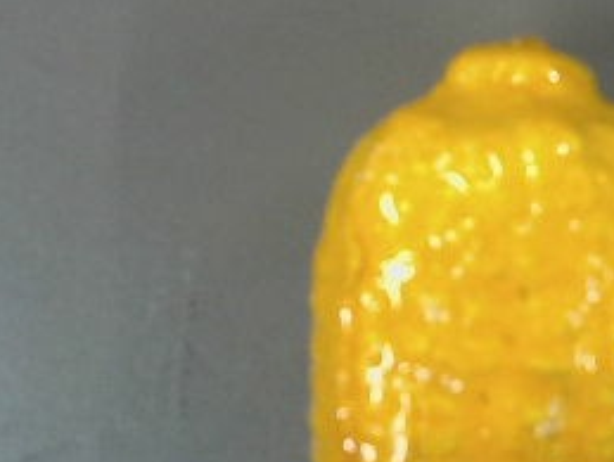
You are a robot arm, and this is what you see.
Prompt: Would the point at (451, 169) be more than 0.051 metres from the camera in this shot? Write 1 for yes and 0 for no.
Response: 1

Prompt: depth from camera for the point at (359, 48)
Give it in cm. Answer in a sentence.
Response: The distance between the lens and the point at (359, 48) is 14.4 centimetres.

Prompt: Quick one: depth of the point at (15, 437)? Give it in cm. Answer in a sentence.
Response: The distance between the lens and the point at (15, 437) is 15.3 centimetres.

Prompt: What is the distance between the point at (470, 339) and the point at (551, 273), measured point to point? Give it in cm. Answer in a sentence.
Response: Taking depth into account, the point at (470, 339) and the point at (551, 273) are 1.0 centimetres apart.

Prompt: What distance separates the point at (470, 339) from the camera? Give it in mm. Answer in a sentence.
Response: The point at (470, 339) sits 104 millimetres from the camera.

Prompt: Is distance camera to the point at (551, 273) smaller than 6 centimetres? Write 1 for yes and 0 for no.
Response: 0

